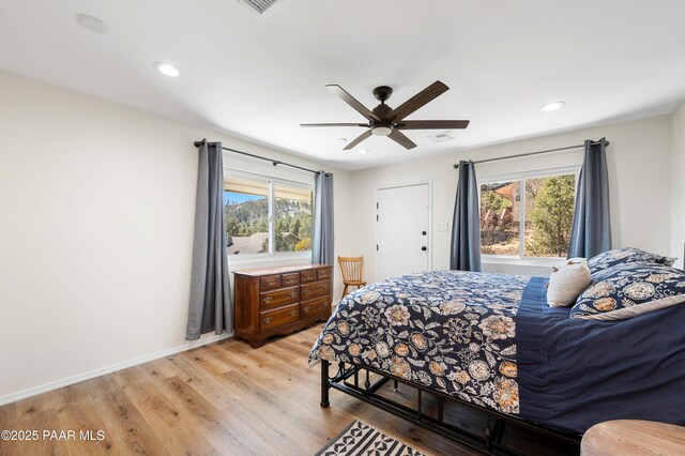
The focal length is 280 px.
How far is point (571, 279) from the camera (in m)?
1.626
